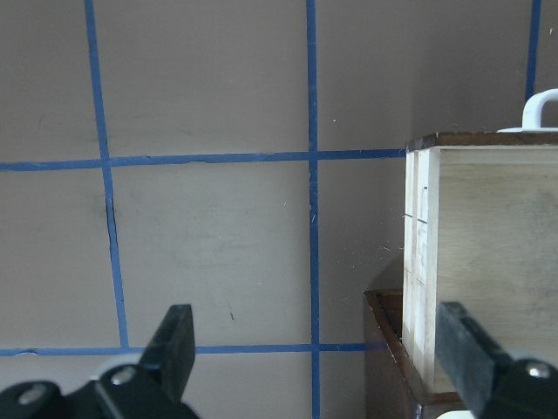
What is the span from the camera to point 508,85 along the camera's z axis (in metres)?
0.44

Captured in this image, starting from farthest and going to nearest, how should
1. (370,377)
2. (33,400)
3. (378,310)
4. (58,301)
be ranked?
1. (58,301)
2. (370,377)
3. (378,310)
4. (33,400)

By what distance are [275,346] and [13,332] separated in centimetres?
32.6

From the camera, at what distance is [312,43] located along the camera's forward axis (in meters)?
0.44

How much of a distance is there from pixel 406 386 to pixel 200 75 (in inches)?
14.29

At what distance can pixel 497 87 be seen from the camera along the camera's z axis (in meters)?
0.44

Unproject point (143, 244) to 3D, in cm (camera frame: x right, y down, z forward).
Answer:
(-16.8, 4.3, 48.1)

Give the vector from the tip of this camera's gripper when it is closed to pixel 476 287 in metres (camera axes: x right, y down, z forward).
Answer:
(0.154, 0.030, 0.195)

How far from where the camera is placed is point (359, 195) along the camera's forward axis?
0.47 meters

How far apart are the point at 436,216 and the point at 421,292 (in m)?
0.06

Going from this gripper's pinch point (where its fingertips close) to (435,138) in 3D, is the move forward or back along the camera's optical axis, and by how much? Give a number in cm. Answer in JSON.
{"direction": "forward", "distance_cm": 12.0}

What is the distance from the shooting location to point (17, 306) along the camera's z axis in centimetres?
49.7

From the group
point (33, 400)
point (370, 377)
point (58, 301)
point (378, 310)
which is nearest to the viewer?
point (33, 400)

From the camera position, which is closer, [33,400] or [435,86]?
[33,400]

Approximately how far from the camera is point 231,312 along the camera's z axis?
494mm

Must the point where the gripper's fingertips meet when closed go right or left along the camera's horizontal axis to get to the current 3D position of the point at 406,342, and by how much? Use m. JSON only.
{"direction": "right", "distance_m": 0.095}

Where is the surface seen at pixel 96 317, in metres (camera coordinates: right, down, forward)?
(-0.232, 0.133, 0.498)

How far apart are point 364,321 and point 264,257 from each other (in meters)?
0.14

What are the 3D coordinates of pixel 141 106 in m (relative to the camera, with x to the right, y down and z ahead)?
(-0.160, -0.113, 0.453)

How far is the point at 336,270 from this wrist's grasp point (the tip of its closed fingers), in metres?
0.33

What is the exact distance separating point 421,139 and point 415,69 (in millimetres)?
166

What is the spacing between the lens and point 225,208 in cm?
47.1

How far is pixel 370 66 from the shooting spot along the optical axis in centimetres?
44.1

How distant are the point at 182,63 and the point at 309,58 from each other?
139 mm

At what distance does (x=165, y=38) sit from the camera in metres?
0.44

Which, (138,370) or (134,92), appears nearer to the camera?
(138,370)
